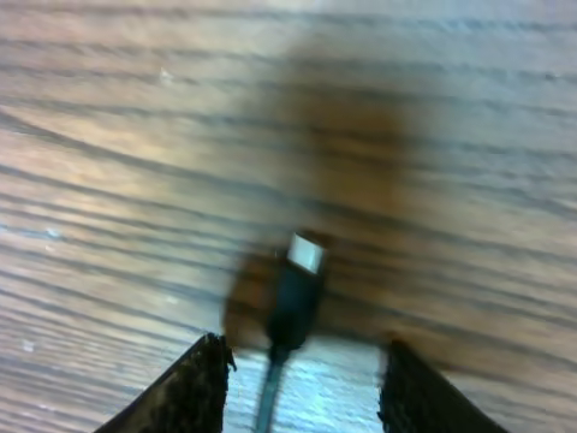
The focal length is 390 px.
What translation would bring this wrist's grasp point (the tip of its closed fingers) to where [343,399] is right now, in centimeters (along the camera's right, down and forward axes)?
(0.9, 1.4, 0.8)

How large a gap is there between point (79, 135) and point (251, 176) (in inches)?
1.75

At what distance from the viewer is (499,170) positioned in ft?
0.272

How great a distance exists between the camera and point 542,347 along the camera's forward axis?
90 mm

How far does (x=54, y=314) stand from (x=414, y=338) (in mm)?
98

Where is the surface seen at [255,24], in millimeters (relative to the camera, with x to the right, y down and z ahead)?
(-7, -42, 86)

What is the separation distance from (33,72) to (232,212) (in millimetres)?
59

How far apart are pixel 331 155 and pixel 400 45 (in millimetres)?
28

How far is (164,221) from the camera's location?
10.0 cm

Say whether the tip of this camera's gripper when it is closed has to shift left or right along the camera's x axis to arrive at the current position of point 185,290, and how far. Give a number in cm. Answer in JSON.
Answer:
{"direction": "left", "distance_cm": 3.2}

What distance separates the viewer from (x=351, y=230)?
9.2 cm

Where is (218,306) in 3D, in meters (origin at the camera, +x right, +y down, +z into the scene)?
(-0.018, 0.023, 0.103)

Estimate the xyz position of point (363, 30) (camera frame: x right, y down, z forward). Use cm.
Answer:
(1.6, -4.0, 8.2)

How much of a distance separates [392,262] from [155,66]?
0.236 ft

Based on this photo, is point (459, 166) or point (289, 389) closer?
point (459, 166)

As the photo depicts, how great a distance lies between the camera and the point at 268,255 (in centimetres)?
9.7

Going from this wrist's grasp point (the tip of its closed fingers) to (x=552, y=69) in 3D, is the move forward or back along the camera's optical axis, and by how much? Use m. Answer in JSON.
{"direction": "back", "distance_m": 0.018}

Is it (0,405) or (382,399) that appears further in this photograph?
(0,405)

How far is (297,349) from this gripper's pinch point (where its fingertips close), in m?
0.007

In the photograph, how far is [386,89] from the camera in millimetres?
84

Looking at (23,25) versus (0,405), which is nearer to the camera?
(23,25)

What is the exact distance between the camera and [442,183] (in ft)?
0.282

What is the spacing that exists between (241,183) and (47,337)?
0.074 metres

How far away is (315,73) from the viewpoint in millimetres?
86

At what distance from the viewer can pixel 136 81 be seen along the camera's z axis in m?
0.093
